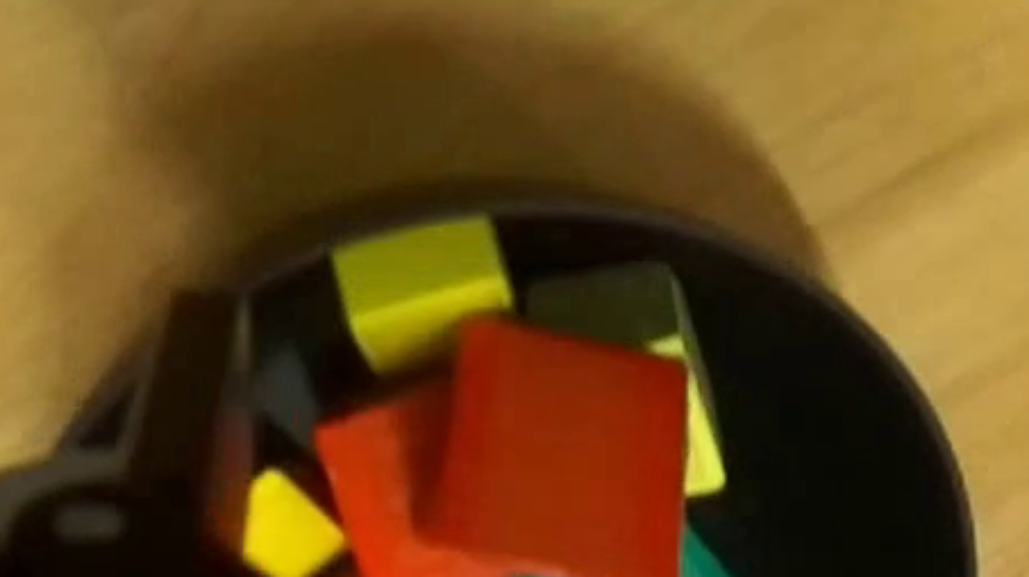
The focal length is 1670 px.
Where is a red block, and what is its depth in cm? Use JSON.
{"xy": [553, 498], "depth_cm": 28.1}
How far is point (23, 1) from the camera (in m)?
0.296
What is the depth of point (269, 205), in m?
0.316
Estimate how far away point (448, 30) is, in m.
0.309
